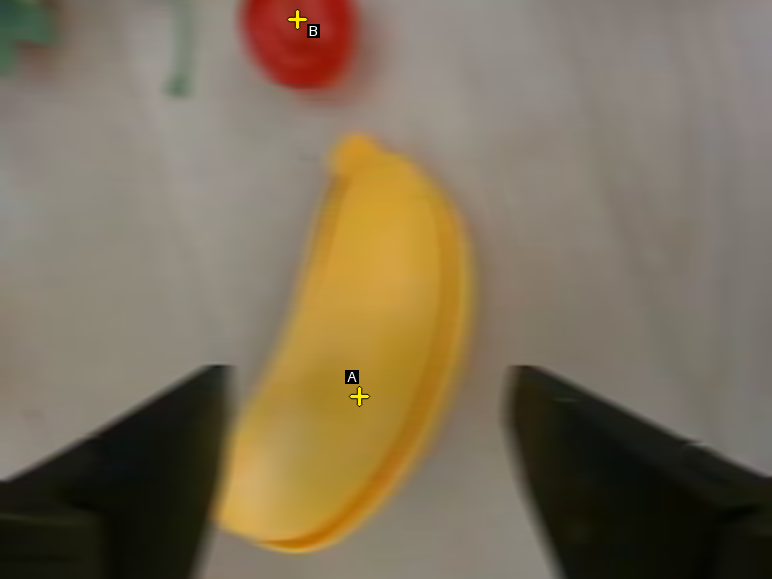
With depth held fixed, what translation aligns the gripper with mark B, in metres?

0.014 m to the left and 0.065 m up

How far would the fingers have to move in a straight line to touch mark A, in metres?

0.004 m

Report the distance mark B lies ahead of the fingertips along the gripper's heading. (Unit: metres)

0.033 m

